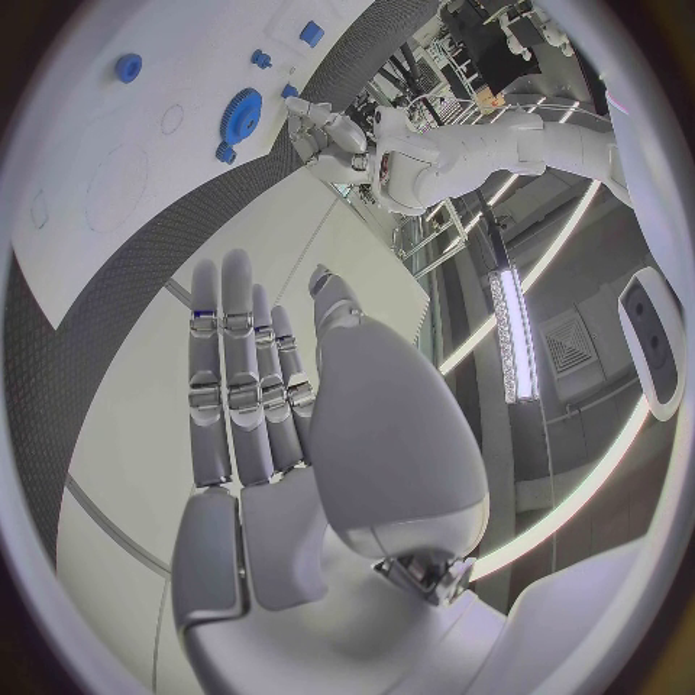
**Depth to point (201, 164), please. [feet]**
About 0.5ft.

**Depth to point (385, 310), please. [feet]**
About 4.8ft.

**Depth to point (275, 141), please. [feet]**
About 0.9ft.

**Depth to point (345, 230), please. [feet]**
About 4.2ft.

**Depth to point (488, 426), please. [feet]**
About 6.6ft.

**Depth to point (381, 267), please. [feet]**
About 4.6ft.

